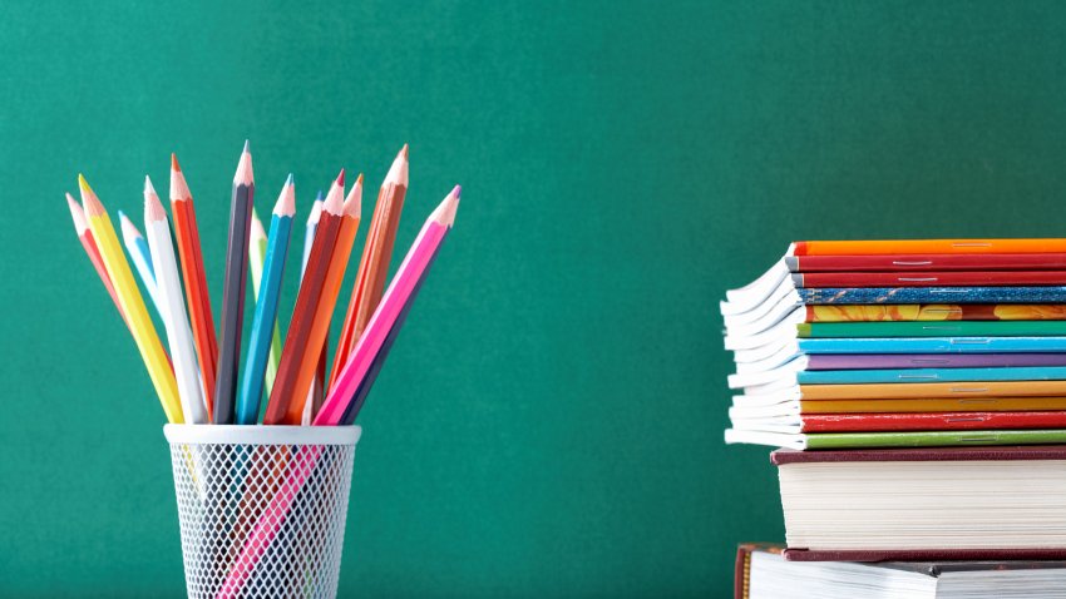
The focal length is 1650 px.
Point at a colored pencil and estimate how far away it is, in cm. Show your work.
Pixel: (235, 291)
Endpoints: (222, 424), (247, 143)
Span in pixels = √((247 - 222)² + (424 - 143)²) = 282 px
Physical span ≈ 9.2 cm
Distance from the camera = focal length × physical span / span in pixels = 1650 × 9.2 / 282 = 53.8 cm
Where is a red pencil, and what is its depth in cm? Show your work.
Pixel: (193, 280)
Endpoints: (173, 154), (211, 412)
Span in pixels = √((211 - 173)² + (412 - 154)²) = 261 px
Physical span ≈ 8.7 cm
Distance from the camera = focal length × physical span / span in pixels = 1650 × 8.7 / 261 = 55.0 cm
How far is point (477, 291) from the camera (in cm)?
71.9
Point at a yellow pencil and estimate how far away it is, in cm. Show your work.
Pixel: (133, 305)
Endpoints: (80, 177), (181, 422)
Span in pixels = √((181 - 80)² + (422 - 177)²) = 265 px
Physical span ≈ 8.8 cm
Distance from the camera = focal length × physical span / span in pixels = 1650 × 8.8 / 265 = 54.8 cm
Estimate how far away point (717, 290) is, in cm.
72.6
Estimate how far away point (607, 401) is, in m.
0.72
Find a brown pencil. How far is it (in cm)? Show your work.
Pixel: (306, 312)
Endpoints: (276, 422), (341, 169)
Span in pixels = √((341 - 276)² + (422 - 169)²) = 261 px
Physical span ≈ 8.5 cm
Distance from the camera = focal length × physical span / span in pixels = 1650 × 8.5 / 261 = 53.7 cm
